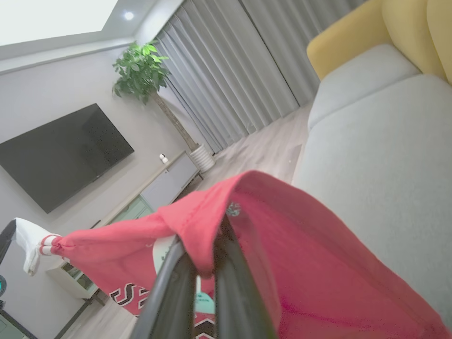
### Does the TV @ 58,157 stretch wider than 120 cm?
no

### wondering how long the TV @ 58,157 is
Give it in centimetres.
about 121.0 cm

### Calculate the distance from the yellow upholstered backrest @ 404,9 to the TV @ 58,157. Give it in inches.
about 109.2 in

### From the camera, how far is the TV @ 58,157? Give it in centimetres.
about 232.0 cm

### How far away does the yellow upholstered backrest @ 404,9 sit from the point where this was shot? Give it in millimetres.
about 1040 mm

